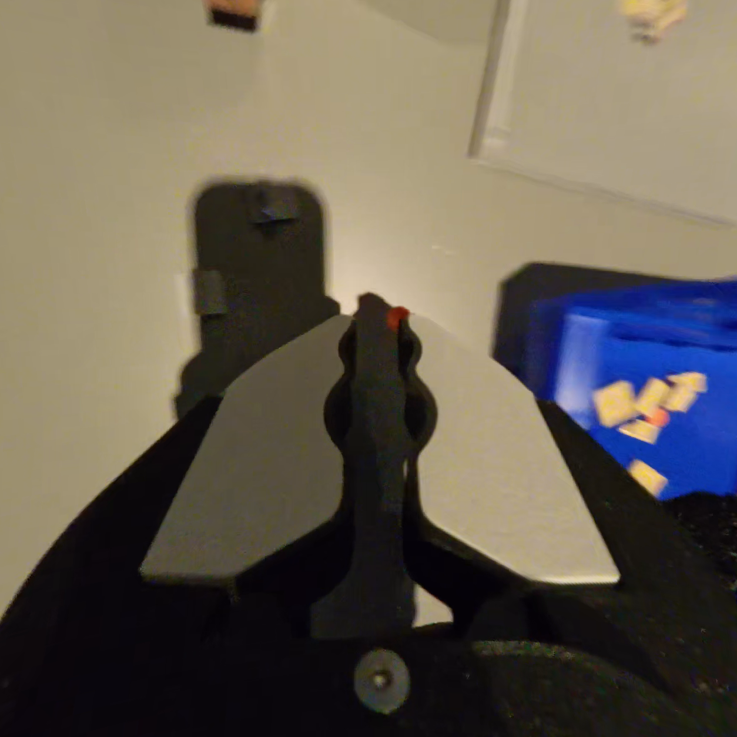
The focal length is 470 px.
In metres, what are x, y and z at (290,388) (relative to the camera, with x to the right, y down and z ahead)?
(-0.016, 0.004, 0.098)

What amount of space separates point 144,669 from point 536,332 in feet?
0.479

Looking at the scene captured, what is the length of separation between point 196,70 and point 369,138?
0.218ft

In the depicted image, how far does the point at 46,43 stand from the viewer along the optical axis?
0.534 feet

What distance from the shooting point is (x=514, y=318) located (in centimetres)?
19.8

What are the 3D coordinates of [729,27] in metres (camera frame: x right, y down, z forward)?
(0.152, -0.144, 0.191)

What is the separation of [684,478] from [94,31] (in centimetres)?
29.7

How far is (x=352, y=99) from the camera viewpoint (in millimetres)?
178

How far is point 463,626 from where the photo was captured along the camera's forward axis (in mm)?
206

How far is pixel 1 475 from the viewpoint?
0.178 m

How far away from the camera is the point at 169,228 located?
0.576 feet

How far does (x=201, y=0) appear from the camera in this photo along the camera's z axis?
167 mm

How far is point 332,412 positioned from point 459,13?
174mm

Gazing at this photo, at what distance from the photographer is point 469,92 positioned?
0.603ft

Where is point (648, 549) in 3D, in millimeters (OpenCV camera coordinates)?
(40, 26, 67)

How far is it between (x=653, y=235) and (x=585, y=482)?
171mm

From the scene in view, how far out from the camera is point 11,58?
0.531ft
